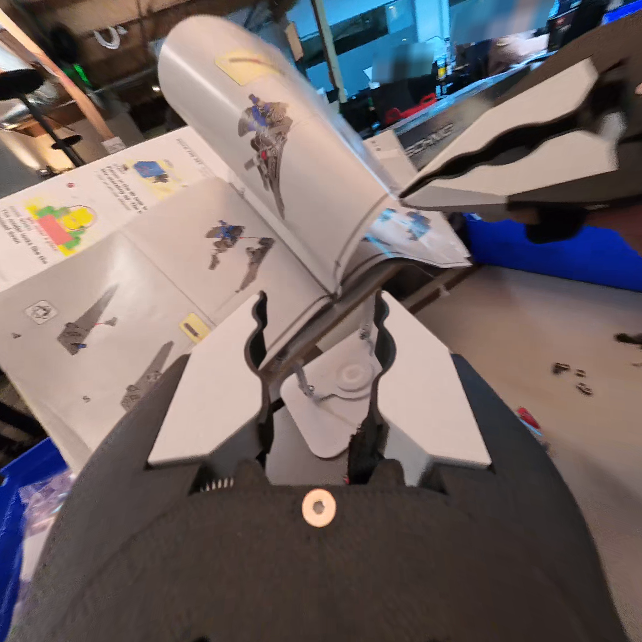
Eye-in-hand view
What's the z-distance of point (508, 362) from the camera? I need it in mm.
360 millimetres
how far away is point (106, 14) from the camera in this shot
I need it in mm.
3985 millimetres
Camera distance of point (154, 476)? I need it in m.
0.058 metres
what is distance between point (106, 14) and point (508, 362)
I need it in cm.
677.4 centimetres
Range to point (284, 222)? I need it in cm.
20.9 centimetres
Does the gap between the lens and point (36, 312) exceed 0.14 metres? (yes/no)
Yes
